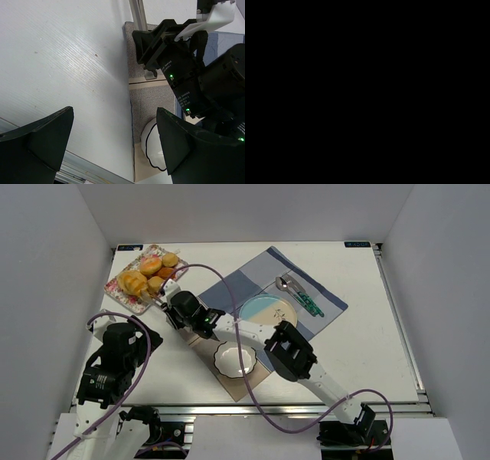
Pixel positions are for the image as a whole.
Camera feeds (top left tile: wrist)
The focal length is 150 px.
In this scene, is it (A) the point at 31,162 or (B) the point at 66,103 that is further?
(B) the point at 66,103

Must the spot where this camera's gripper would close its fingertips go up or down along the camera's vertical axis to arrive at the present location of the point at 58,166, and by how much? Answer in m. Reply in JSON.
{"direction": "down", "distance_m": 0.039}

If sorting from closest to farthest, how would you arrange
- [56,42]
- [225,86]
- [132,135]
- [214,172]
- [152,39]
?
[214,172] → [225,86] → [152,39] → [56,42] → [132,135]

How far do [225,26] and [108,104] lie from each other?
0.50 metres

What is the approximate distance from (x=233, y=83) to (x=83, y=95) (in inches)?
10.34

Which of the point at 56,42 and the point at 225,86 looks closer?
the point at 225,86

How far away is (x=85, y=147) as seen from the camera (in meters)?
0.34

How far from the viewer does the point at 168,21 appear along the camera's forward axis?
21.8 cm

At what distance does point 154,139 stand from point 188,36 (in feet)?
0.92

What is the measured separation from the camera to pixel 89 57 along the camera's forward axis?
1.082ft

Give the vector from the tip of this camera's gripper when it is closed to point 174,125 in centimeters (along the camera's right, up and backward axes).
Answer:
(4.2, -0.5, 4.9)

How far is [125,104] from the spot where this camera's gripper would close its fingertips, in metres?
0.22

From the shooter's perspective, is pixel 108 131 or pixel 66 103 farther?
pixel 108 131

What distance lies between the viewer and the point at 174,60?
9.08 inches

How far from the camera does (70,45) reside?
312 millimetres

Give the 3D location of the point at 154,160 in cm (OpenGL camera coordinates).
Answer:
(9.1, -17.6, -39.2)

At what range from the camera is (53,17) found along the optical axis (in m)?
0.30

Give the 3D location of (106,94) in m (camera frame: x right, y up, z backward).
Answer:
(-0.031, -0.003, -0.350)

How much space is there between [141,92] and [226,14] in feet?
0.77

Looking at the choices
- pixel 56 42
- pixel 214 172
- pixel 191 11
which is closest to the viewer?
pixel 214 172

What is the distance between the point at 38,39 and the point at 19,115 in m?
0.15

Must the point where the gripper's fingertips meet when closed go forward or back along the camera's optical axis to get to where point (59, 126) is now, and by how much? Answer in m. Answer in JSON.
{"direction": "back", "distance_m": 0.035}

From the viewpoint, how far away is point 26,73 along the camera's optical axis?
0.28 metres

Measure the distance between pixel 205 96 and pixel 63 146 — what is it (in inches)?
7.10

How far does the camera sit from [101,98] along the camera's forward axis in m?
0.35

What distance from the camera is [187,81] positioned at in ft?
0.72

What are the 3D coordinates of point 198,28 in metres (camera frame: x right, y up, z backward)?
(0.106, 0.086, -0.199)
